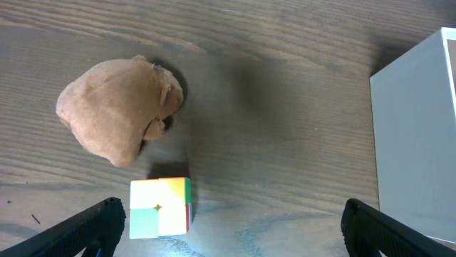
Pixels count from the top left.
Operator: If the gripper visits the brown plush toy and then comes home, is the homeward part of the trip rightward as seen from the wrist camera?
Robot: Yes.
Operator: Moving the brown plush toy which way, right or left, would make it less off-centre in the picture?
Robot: Right.
